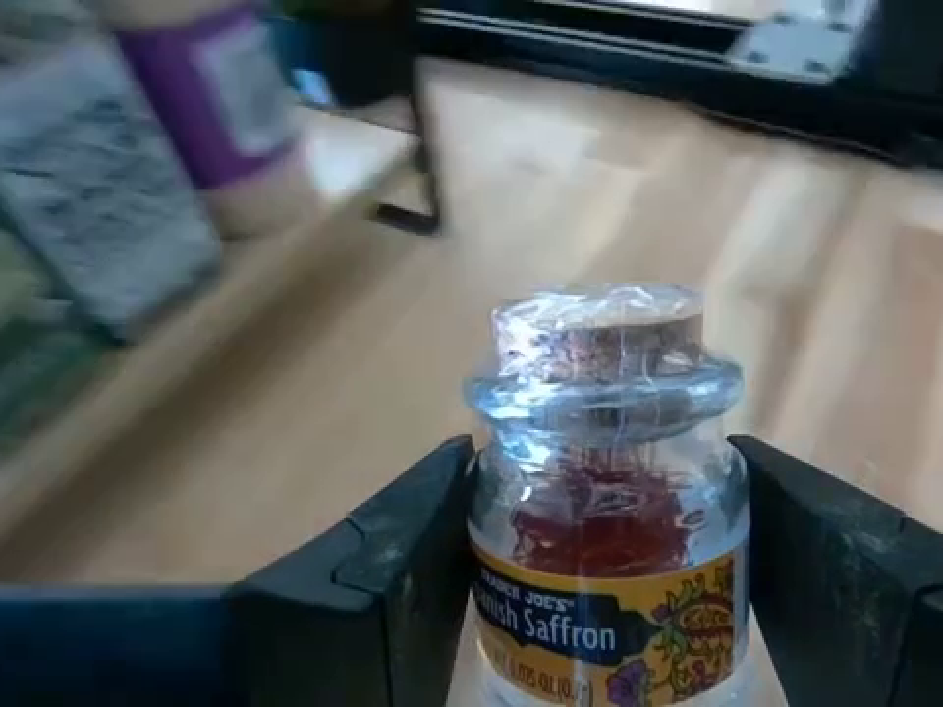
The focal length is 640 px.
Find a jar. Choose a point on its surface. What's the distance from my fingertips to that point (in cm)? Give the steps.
Where the fingertips would meet: at (597, 470), depth ≈ 11.0 cm
Jar: at (610, 497), depth ≈ 7.7 cm
Ahead = object depth − fingertip depth = 7.7 − 11.0 = -3.3 cm
Right of the fingertips ≈ -0.1 cm
Down from the fingertips ≈ -0.2 cm
Total distance = √(ahead² + right² + down²) = √((-3.3)² + (-0.1)² + (-0.2)²) = 3.3 cm
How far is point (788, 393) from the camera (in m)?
0.22
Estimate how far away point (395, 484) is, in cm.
8.7
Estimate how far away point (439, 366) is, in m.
0.24
